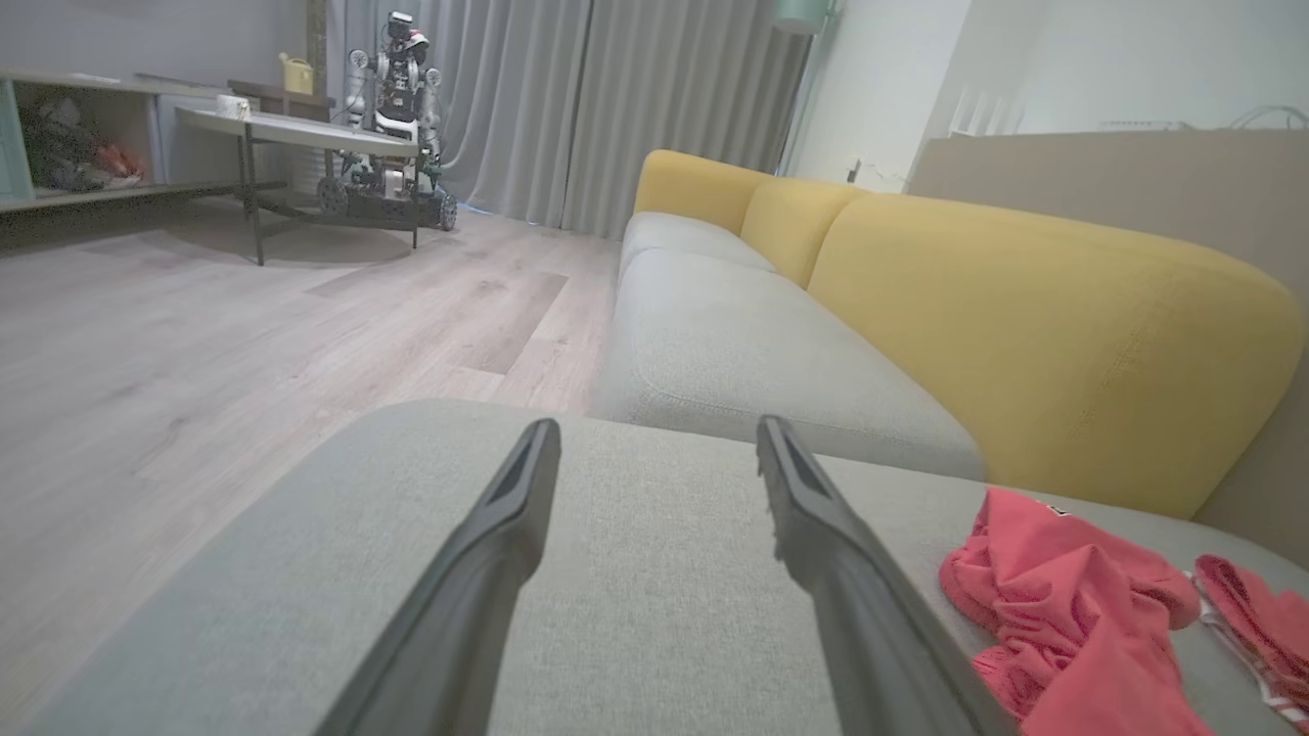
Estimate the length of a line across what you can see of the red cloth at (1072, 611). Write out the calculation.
True span ≈ 13.6 cm
Opposite edges: (962, 611), (1199, 611)
Span in the image = 1199 − 962 = 237 px
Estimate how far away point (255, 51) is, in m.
2.396
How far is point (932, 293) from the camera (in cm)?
99.6
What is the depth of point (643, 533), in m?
0.338
